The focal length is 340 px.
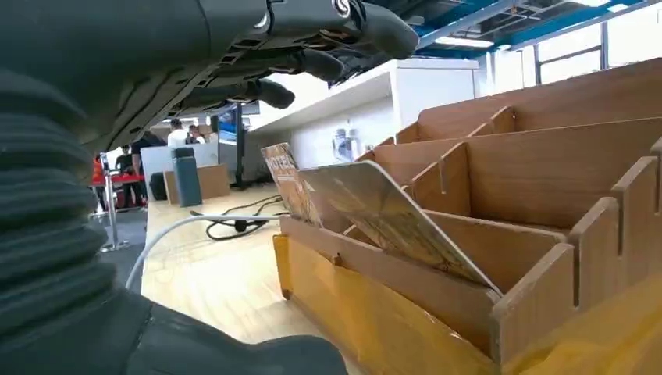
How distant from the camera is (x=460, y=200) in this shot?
201mm

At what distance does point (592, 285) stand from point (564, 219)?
75 millimetres

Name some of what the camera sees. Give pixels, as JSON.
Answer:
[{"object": "leading card", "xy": [390, 216]}]

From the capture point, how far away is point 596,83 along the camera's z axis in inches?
7.11

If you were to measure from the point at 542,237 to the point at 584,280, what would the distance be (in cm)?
1.6

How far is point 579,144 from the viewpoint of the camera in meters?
0.150

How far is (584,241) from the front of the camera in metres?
0.093

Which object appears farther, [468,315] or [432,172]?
[432,172]

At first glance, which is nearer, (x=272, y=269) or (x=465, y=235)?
(x=465, y=235)

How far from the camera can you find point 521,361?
8.8 cm

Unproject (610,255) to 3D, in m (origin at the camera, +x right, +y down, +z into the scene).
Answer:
(0.082, 0.019, 0.101)

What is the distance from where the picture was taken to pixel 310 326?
22.1 cm

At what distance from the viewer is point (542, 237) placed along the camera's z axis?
0.327 feet

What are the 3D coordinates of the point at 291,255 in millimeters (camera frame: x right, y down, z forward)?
(-33, 44, 237)

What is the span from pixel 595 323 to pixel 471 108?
0.594 feet

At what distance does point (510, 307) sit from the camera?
0.270 feet

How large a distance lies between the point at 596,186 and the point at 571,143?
2.2 cm

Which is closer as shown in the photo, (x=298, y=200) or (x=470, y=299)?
(x=470, y=299)
